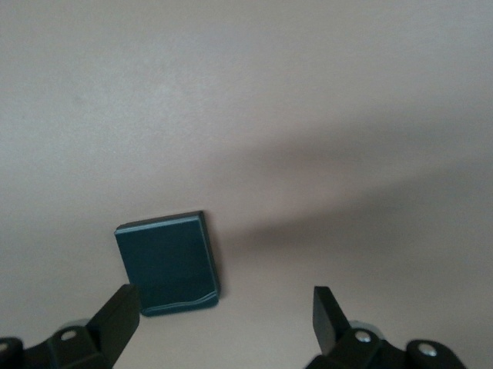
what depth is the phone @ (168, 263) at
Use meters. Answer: 0.244
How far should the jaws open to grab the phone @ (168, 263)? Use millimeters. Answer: 74
